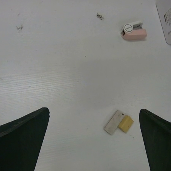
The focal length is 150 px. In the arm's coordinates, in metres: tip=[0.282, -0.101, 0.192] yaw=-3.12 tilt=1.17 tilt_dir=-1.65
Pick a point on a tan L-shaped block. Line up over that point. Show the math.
Tan L-shaped block: pixel (119, 122)
Going straight down, the gripper lands at: (77, 124)
Offset right in the picture: about 0.088 m
Offset up in the picture: about 0.005 m
Picture right, in the arm's axes = (cos(yaw), sin(yaw)) = (cos(-3.12), sin(-3.12)) = (-1.000, -0.022)
Picture up, in the arm's axes = (-sin(yaw), cos(yaw)) = (0.022, -1.000)
Move = offset right * picture right + offset up * picture up = 0.088 * (-1.000, -0.022) + 0.005 * (0.022, -1.000) = (-0.088, -0.007) m
New position = tip + move = (0.282, -0.101) + (-0.088, -0.007) = (0.194, -0.108) m
Distance to move = sqrt((-0.088)^2 + (-0.007)^2) = 0.088 m
Already lined up (within 0.02 m)? 0.088 >= 0.02, so no
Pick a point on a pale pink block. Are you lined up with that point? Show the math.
Pale pink block: pixel (134, 33)
Going straight down, the gripper lands at: (77, 124)
Offset right in the picture: about 0.129 m
Offset up in the picture: about 0.223 m
Picture right, in the arm's axes = (cos(yaw), sin(yaw)) = (cos(-3.12), sin(-3.12)) = (-1.000, -0.022)
Picture up, in the arm's axes = (-sin(yaw), cos(yaw)) = (0.022, -1.000)
Move = offset right * picture right + offset up * picture up = 0.129 * (-1.000, -0.022) + 0.223 * (0.022, -1.000) = (-0.124, -0.226) m
New position = tip + move = (0.282, -0.101) + (-0.124, -0.226) = (0.158, -0.327) m
Distance to move = sqrt((-0.124)^2 + (-0.226)^2) = 0.258 m
Lined up (within 0.02 m)? 0.258 >= 0.02, so no
